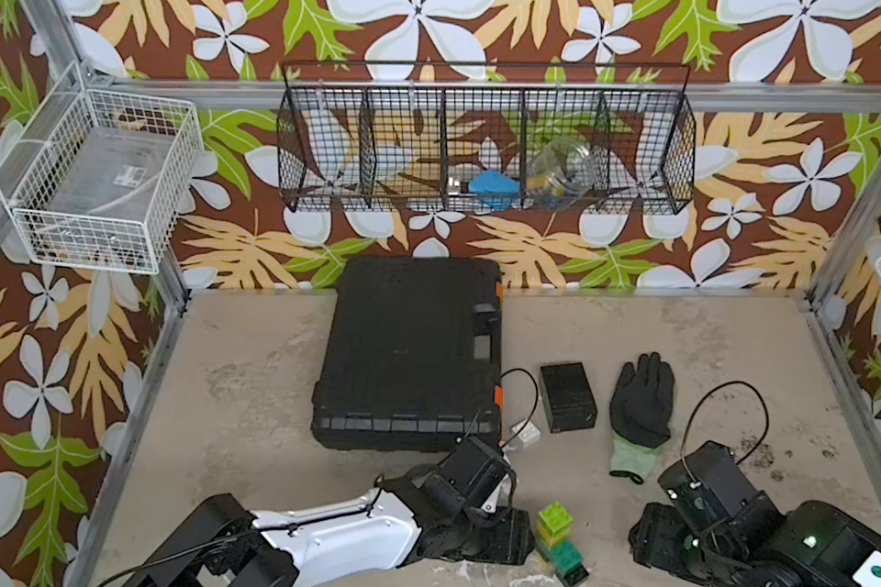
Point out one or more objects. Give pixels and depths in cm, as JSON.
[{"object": "black green work glove", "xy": [641, 405], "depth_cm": 105.9}, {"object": "small black battery box", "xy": [571, 406], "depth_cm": 101.3}]
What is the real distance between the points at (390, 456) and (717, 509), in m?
0.54
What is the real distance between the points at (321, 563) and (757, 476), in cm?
71.4
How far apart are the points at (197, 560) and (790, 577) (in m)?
0.44
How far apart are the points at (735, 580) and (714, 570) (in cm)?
6.7
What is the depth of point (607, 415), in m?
1.05
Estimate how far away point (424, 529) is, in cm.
64.0
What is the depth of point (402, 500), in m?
0.65
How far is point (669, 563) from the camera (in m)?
0.68
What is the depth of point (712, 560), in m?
0.62
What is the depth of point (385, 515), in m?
0.61
